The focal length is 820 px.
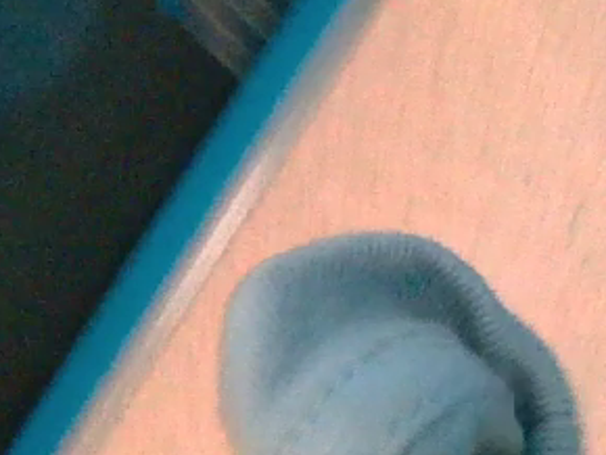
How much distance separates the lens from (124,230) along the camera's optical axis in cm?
63.9

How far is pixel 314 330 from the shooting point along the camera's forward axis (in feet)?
0.290

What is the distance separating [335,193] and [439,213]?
8.3 centimetres

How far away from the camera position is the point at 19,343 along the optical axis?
0.612 metres

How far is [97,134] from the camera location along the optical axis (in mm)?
599

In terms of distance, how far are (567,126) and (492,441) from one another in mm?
407

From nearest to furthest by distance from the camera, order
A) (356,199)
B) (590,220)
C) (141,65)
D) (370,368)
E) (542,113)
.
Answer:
(370,368) → (590,220) → (542,113) → (356,199) → (141,65)

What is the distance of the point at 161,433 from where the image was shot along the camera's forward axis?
52.8 centimetres

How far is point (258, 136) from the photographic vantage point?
0.639 meters

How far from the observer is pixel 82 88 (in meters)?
0.581

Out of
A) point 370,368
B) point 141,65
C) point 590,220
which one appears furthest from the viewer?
point 141,65

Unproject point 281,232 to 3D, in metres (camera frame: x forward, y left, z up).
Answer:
(0.550, 0.014, -0.004)

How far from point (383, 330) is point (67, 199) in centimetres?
54.4

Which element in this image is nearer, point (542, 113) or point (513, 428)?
point (513, 428)

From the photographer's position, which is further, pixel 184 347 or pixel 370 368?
pixel 184 347

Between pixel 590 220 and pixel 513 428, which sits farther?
pixel 590 220

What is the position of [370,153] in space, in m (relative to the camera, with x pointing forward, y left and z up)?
(0.537, -0.044, 0.047)

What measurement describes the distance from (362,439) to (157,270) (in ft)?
1.867

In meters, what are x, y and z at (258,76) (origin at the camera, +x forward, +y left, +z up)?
(0.664, 0.035, 0.117)

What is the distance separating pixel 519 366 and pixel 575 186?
0.373 metres

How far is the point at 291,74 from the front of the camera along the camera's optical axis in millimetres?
657

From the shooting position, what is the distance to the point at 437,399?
0.076 m

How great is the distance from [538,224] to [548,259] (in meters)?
0.023
